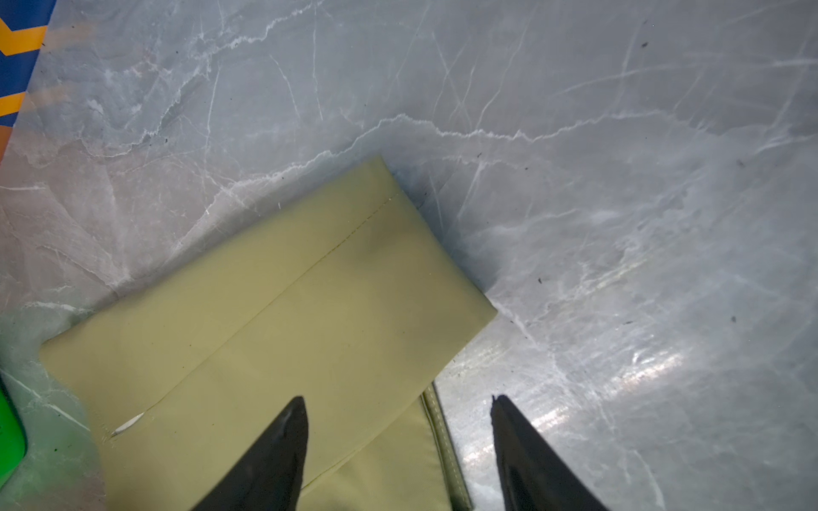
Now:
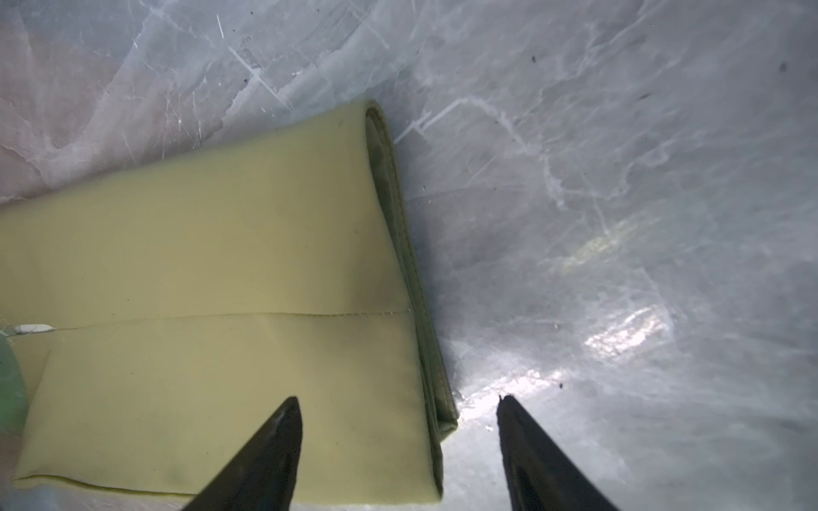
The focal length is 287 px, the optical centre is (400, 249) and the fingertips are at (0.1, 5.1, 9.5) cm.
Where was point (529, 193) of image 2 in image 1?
[540, 379]
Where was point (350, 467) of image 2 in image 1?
out of view
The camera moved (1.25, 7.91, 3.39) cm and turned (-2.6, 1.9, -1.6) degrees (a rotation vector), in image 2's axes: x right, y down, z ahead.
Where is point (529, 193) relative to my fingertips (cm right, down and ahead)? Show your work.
Same point in image 1: (540, 379)
Lens distortion: small
Corrected for the turn = (540, 379) rotated by (2.6, -1.9, 1.6) degrees = (522, 365)
Disparity in y = 365 − 193 = 172 px
Pixels from centre = 365 − 249 = 116 px
Depth = (focal length × move down − pixels from centre × move ahead) / disparity = (287 × 7.91 − 116 × 3.39) / 172 = (2270.17 − 393.24) / 172 = 1876.93 / 172 = 10.9 cm
Right of the camera = (x − centre x) × depth / focal length = (529 − 400) × 10.9 / 287 = 4.9 cm
Down from the camera = (y − centre y) × depth / focal length = (193 − 249) × 10.9 / 287 = -2.1 cm
From the fingertips = (right, down, depth) − fingertips = (4.9, -2.1, 10.9) − (0.1, 5.1, 9.5) = (4.8, -7.2, 1.4) cm
Would the fingertips close on that exact spot? no
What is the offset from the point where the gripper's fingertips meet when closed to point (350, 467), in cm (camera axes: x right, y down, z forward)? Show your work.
Same point in image 1: out of view, so can't triangulate
Depth ≈ 15.1 cm
Right of the camera ≈ -2.6 cm
Down from the camera ≈ 10.7 cm
From the fingertips = (right, down, depth) − fingertips = (-2.6, 10.7, 15.1) − (0.1, 5.1, 9.5) = (-2.7, 5.6, 5.6) cm
Would the fingertips close on that exact spot? no
